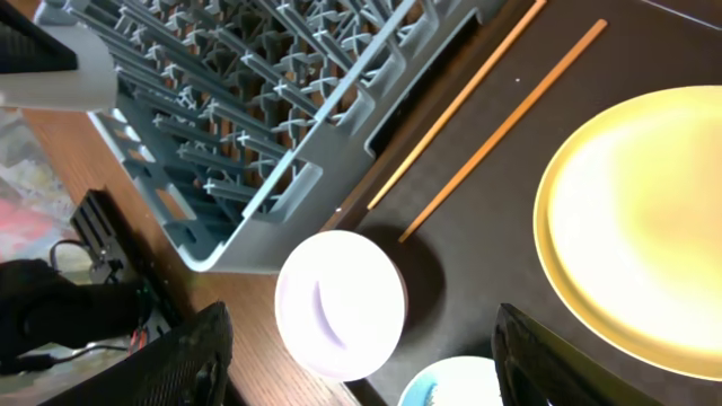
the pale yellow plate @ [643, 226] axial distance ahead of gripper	6 in
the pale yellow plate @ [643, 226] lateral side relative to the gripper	Right
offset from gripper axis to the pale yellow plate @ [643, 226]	Right: 8 in and down: 2 in
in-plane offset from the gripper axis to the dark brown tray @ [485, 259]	Right: 4 in and down: 4 in
